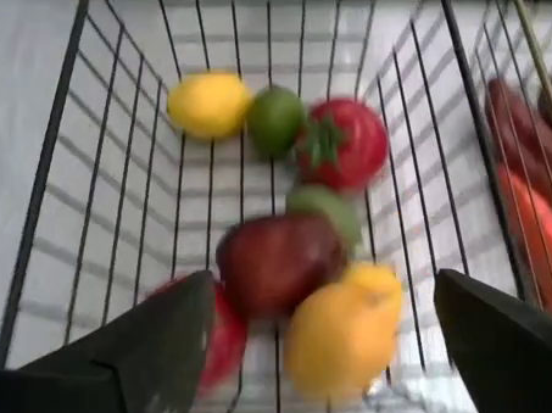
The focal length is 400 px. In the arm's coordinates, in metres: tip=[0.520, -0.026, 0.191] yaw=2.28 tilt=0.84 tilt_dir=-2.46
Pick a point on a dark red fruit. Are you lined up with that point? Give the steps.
Dark red fruit: pixel (278, 261)
Where the gripper would land if lowered vertically: (299, 354)
Offset right in the picture ≈ -0.011 m
Offset up in the picture ≈ 0.048 m
Picture right, in the arm's axes = (cos(yaw), sin(yaw)) = (cos(2.28), sin(2.28)) = (-0.651, 0.759)
Picture up, in the arm's axes = (-sin(yaw), cos(yaw)) = (-0.759, -0.651)
Move = offset right × picture right + offset up × picture up = -0.011 × (-0.651, 0.759) + 0.048 × (-0.759, -0.651) = (-0.029, -0.040) m
Target = tip + move = (0.520, -0.026) + (-0.029, -0.040) = (0.491, -0.066) m
Distance to move = √((-0.029)² + (-0.040)²) = 0.049 m
Lined up (within 0.02 m)? 0.049 ≥ 0.02, so no
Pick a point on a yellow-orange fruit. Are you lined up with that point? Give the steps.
Yellow-orange fruit: pixel (341, 329)
Where the gripper would land if lowered vertically: (299, 354)
Offset right in the picture ≈ 0.021 m
Offset up in the picture ≈ 0.010 m
Picture right, in the arm's axes = (cos(yaw), sin(yaw)) = (cos(2.28), sin(2.28)) = (-0.651, 0.759)
Picture up, in the arm's axes = (-sin(yaw), cos(yaw)) = (-0.759, -0.651)
Move = offset right × picture right + offset up × picture up = 0.021 × (-0.651, 0.759) + 0.010 × (-0.759, -0.651) = (-0.021, 0.009) m
Target = tip + move = (0.520, -0.026) + (-0.021, 0.009) = (0.499, -0.017) m
Distance to move = √((-0.021)² + 0.009²) = 0.023 m
Lined up (within 0.02 m)? 0.023 ≥ 0.02, so no
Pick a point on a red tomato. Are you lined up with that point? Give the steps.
Red tomato: pixel (341, 141)
Where the gripper would land if lowered vertically: (299, 354)
Offset right in the picture ≈ 0.030 m
Offset up in the picture ≈ 0.140 m
Picture right, in the arm's axes = (cos(yaw), sin(yaw)) = (cos(2.28), sin(2.28)) = (-0.651, 0.759)
Picture up, in the arm's axes = (-sin(yaw), cos(yaw)) = (-0.759, -0.651)
Move = offset right × picture right + offset up × picture up = 0.030 × (-0.651, 0.759) + 0.140 × (-0.759, -0.651) = (-0.126, -0.068) m
Target = tip + move = (0.520, -0.026) + (-0.126, -0.068) = (0.394, -0.094) m
Distance to move = √((-0.126)² + (-0.068)²) = 0.143 m
Lined up (within 0.02 m)? 0.143 ≥ 0.02, so no
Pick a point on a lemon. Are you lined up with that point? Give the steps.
Lemon: pixel (208, 102)
Where the gripper would land if lowered vertically: (299, 354)
Offset right in the picture ≈ -0.066 m
Offset up in the picture ≈ 0.186 m
Picture right, in the arm's axes = (cos(yaw), sin(yaw)) = (cos(2.28), sin(2.28)) = (-0.651, 0.759)
Picture up, in the arm's axes = (-sin(yaw), cos(yaw)) = (-0.759, -0.651)
Move = offset right × picture right + offset up × picture up = -0.066 × (-0.651, 0.759) + 0.186 × (-0.759, -0.651) = (-0.098, -0.171) m
Target = tip + move = (0.520, -0.026) + (-0.098, -0.171) = (0.422, -0.197) m
Distance to move = √((-0.098)² + (-0.171)²) = 0.197 m
Lined up (within 0.02 m)? 0.197 ≥ 0.02, so no
